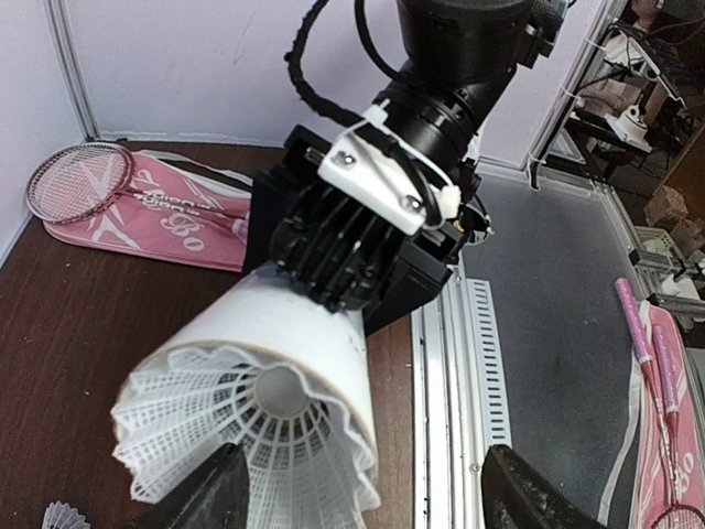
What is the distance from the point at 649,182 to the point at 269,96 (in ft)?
10.612

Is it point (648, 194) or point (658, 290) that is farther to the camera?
point (648, 194)

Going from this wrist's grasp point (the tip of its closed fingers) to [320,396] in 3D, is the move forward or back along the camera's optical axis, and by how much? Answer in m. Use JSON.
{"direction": "back", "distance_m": 0.023}

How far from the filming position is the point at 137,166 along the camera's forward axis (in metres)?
0.576

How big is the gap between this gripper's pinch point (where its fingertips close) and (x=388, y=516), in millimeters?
334

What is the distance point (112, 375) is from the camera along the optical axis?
15.28 inches

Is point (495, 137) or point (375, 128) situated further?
point (495, 137)

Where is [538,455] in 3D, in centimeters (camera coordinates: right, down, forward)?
(22.6, 23.1, 40.2)

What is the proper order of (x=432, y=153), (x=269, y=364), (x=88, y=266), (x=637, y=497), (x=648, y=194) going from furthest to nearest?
(x=648, y=194) → (x=88, y=266) → (x=637, y=497) → (x=432, y=153) → (x=269, y=364)

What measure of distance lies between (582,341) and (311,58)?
0.670 meters

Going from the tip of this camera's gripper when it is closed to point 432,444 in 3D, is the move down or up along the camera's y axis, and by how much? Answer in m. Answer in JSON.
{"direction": "down", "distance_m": 0.147}

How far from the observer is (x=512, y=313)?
528 millimetres

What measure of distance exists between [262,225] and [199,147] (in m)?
0.599

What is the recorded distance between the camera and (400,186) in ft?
0.377

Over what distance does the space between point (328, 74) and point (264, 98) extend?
138 millimetres

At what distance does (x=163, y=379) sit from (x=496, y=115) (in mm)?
752

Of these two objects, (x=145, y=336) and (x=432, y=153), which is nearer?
(x=432, y=153)

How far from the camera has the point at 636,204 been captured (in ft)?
7.221

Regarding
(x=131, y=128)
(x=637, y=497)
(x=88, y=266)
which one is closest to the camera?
(x=637, y=497)

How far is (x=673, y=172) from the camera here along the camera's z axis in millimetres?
2037

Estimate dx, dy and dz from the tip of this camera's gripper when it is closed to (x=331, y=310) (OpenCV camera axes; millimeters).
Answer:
(-10, -43, 12)

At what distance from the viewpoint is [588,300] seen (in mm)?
566

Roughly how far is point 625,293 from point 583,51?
0.453m

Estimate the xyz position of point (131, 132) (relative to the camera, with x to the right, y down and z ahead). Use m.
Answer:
(-0.534, -0.330, 0.702)

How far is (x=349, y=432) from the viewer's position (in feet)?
0.238

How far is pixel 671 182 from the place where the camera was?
206.0 centimetres

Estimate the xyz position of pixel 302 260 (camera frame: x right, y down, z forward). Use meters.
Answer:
(-0.017, -0.004, 0.103)
